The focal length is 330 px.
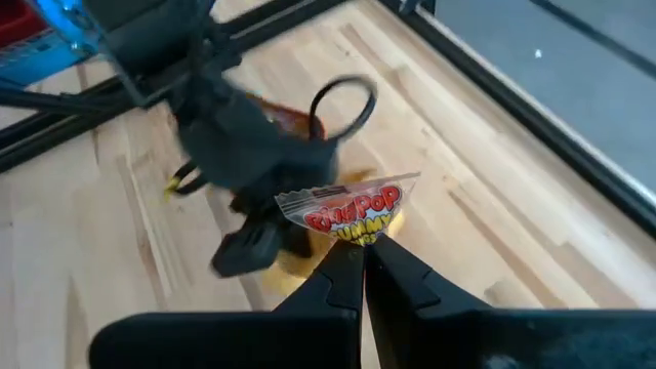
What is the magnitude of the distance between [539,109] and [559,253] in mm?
191

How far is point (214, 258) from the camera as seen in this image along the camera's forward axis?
0.268 meters

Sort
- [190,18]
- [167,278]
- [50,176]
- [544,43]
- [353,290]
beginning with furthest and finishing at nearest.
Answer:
1. [544,43]
2. [50,176]
3. [167,278]
4. [190,18]
5. [353,290]

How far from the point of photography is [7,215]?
1.573 ft

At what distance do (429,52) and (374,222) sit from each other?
0.493 m

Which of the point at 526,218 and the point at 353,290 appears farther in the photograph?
the point at 526,218

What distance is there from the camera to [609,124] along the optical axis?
53.59 inches

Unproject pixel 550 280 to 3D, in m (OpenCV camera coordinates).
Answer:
(0.225, 0.099, 0.346)

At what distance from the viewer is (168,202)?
45.4cm

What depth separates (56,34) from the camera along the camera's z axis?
1698 mm

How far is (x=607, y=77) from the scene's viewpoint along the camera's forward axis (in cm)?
147.0

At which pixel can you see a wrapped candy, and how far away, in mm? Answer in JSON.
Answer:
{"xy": [352, 213], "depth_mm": 98}

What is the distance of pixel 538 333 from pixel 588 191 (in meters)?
0.443

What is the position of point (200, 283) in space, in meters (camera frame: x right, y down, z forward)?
(-0.160, 0.116, 0.395)

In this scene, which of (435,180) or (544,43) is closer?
(435,180)

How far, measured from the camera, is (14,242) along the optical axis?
45.6cm

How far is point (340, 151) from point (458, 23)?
5.478ft

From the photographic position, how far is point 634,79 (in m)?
1.445
